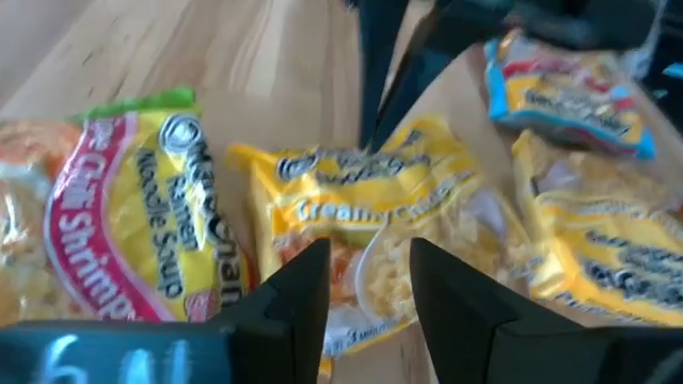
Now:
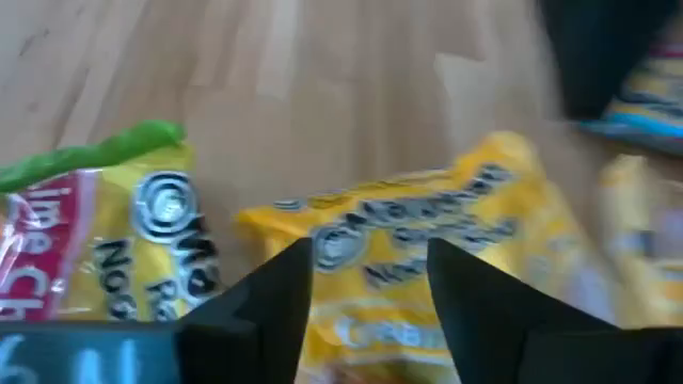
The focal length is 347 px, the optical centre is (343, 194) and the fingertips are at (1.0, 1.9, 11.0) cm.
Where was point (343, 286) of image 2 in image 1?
[298, 185]
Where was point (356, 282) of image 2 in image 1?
[308, 182]
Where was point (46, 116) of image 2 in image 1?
[100, 99]
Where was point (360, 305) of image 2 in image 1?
[310, 195]
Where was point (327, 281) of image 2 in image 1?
[288, 184]
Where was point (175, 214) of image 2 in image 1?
[187, 137]
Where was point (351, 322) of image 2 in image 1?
[303, 203]
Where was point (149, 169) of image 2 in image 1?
[172, 113]
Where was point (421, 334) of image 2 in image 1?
[351, 211]
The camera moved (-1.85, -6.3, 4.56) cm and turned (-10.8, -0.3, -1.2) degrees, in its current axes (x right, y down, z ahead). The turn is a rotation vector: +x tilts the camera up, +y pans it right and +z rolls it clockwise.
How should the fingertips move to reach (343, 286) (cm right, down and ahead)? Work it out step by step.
In image 1: (298, 185)
Lens distortion: small
Without the rotation = (298, 185) rotated by (10.8, 0.3, 1.2) degrees = (300, 118)
Parallax in y = 118 - 286 = -168 px
Pixels from centre = 118 - 194 = -76 px
Depth = (focal length * move down - pixels from centre * move ahead) / parallax = (347 * (-6.3) - (-76) * 4.56) / (-168) = (-2186.1 - (-346.56)) / (-168) = -1839.54 / (-168) = 10.9 cm
Right of the camera = (x - centre x) * depth / focal length = (343 - 343) * 10.9 / 347 = 0.0 cm
Down from the camera = (y - centre y) * depth / focal length = (286 - 194) * 10.9 / 347 = 2.9 cm
From the fingertips = (right, down, depth) - fingertips = (0.0, 2.9, 10.9) - (1.0, 1.9, 11.0) = (-1.0, 1.0, -0.1) cm
Would closing now pinch that exact spot? yes
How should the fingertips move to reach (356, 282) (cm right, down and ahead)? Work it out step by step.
In image 1: (308, 182)
Lens distortion: small
Without the rotation = (308, 182) rotated by (10.8, 0.3, 1.2) degrees = (310, 115)
Parallax in y = 115 - 282 = -167 px
Pixels from centre = 115 - 194 = -79 px
Depth = (focal length * move down - pixels from centre * move ahead) / parallax = (347 * (-6.3) - (-79) * 4.56) / (-167) = (-2186.1 - (-360.24)) / (-167) = -1825.86 / (-167) = 10.9 cm
Right of the camera = (x - centre x) * depth / focal length = (356 - 343) * 10.9 / 347 = 0.4 cm
Down from the camera = (y - centre y) * depth / focal length = (282 - 194) * 10.9 / 347 = 2.8 cm
From the fingertips = (right, down, depth) - fingertips = (0.4, 2.8, 10.9) - (1.0, 1.9, 11.0) = (-0.6, 0.9, -0.1) cm
Would closing now pinch that exact spot? yes
